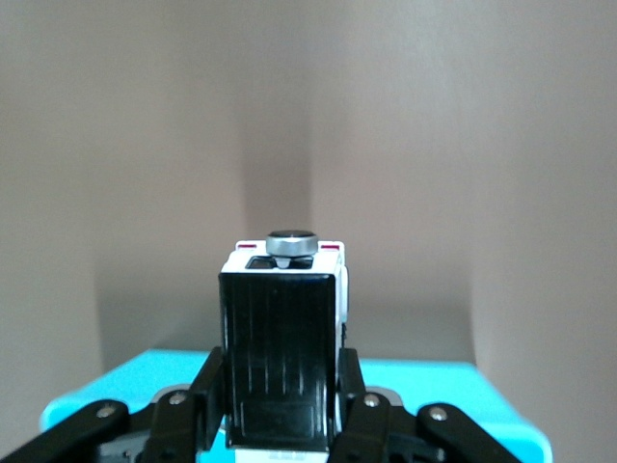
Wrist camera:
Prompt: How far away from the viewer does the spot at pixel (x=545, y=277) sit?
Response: Maybe 295 millimeters.

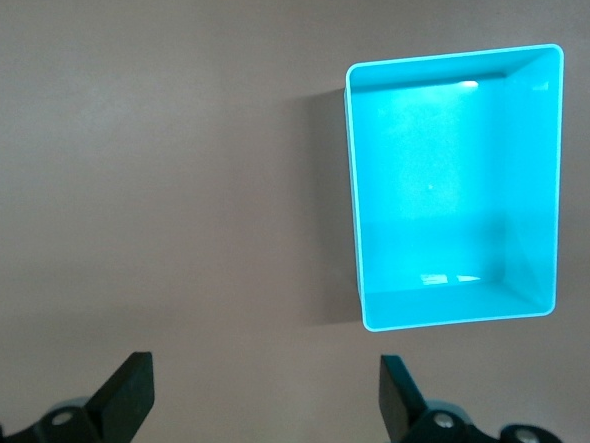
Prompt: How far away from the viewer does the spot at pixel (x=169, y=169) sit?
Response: Maybe 549 millimeters.

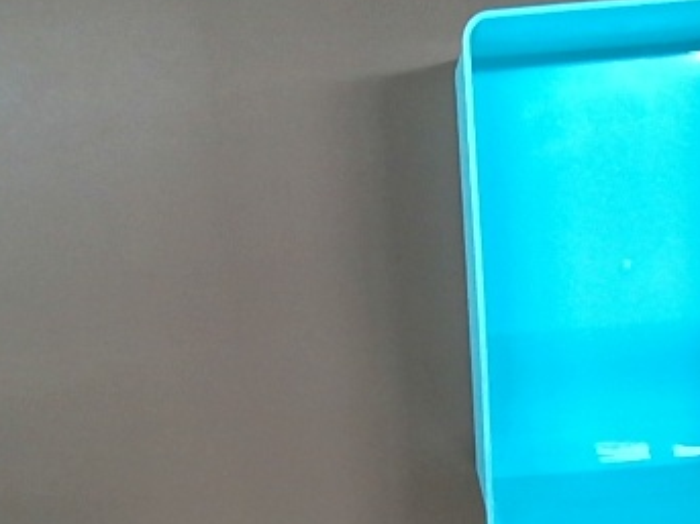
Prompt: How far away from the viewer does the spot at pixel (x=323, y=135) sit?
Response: Maybe 548 millimeters.

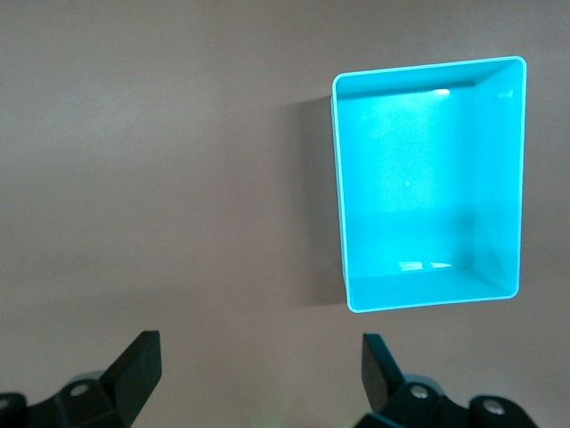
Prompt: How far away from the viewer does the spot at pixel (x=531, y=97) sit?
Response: Maybe 524 millimeters.

